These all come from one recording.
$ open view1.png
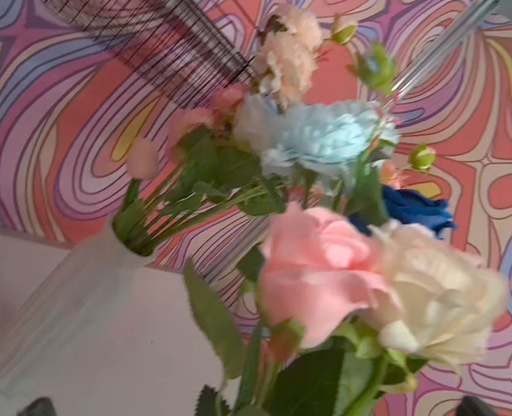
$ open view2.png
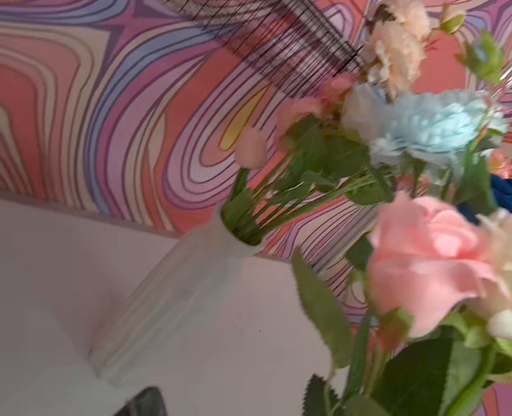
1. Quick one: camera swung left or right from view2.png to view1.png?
right
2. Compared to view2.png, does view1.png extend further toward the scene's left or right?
right
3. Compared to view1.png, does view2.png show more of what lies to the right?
no
